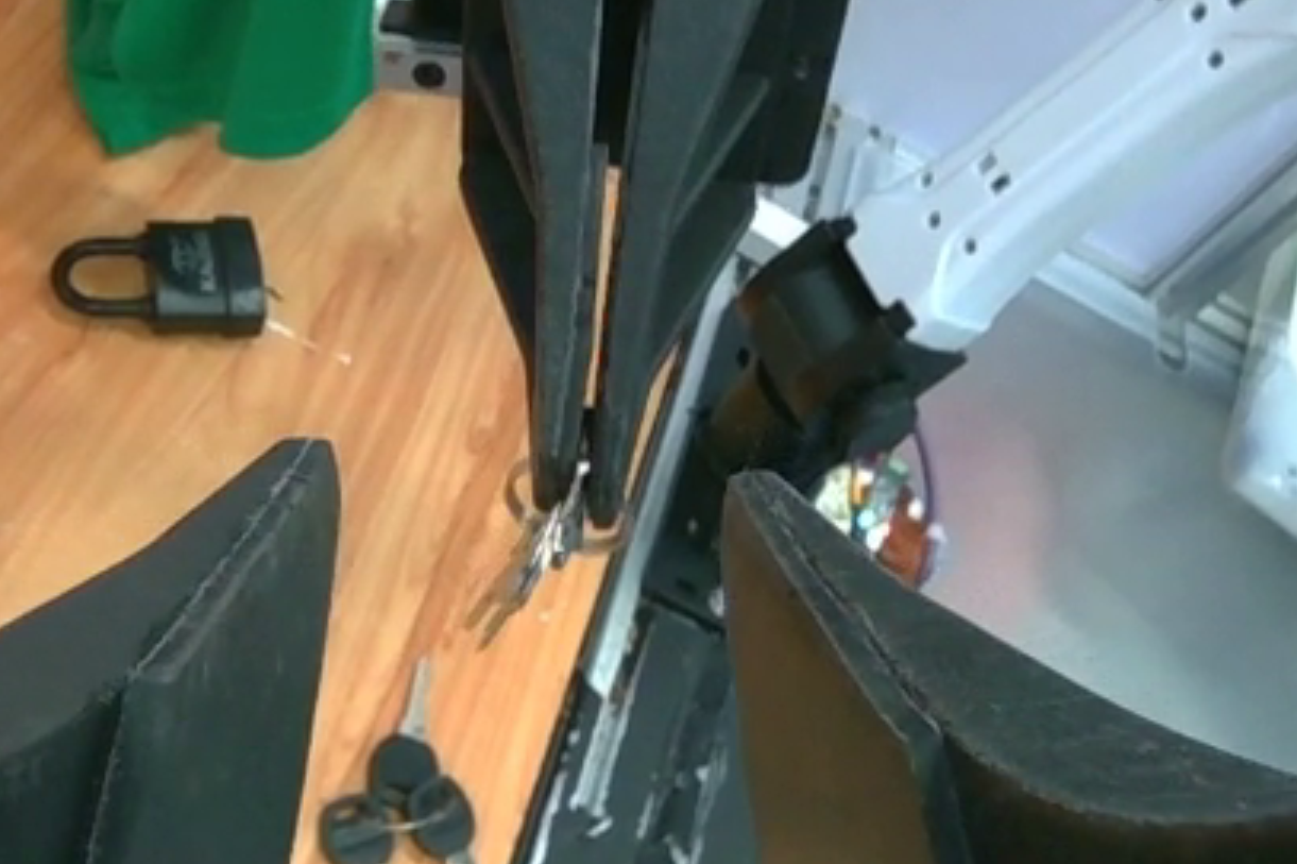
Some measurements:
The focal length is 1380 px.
(1) To centre the black padlock in the photo, should the black padlock be slid right or left, as seen from the camera?
Solution: Right
(2) Which side edge, left or right, could the black padlock reach only after the longer sideways trip?
Solution: Right
(3) With y growing downward, would a filter keeping objects whose y is greater than the y of the black padlock keep the key @ <352, 820>?
Solution: Yes
(4) In a y-up frame laid over the photo, is the y component of the offset vector from the key @ <352, 820> toward the black padlock negative or positive?
Solution: Positive
